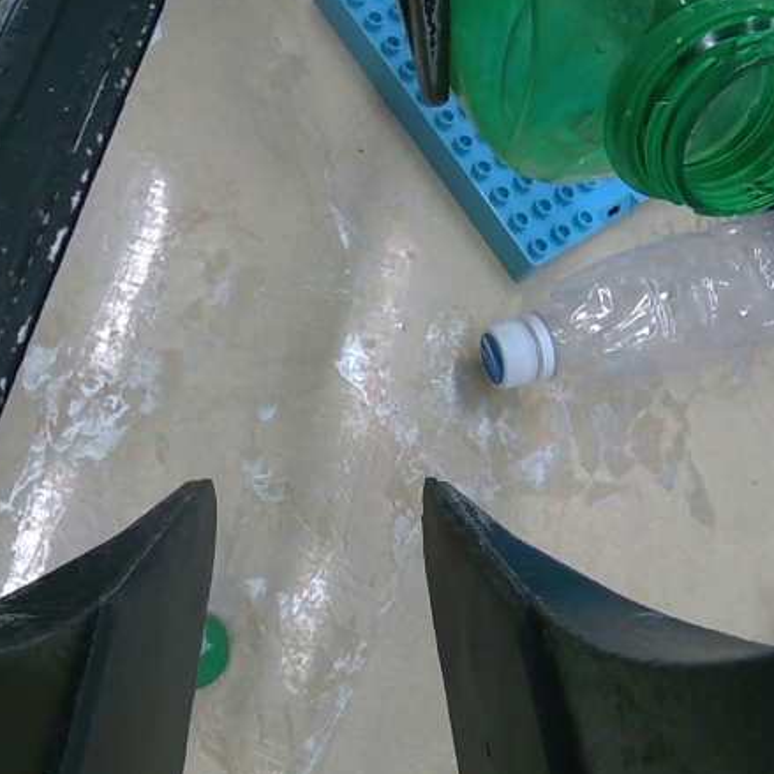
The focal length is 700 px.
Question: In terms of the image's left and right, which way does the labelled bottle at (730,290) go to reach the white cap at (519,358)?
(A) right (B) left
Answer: B

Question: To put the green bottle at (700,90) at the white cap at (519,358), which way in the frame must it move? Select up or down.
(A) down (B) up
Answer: A

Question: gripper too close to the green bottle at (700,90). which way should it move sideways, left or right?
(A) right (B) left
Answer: B

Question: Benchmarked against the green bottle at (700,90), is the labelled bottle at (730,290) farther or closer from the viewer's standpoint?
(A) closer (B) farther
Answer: B

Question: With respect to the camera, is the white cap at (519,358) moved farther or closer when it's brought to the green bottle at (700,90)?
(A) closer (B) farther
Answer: A

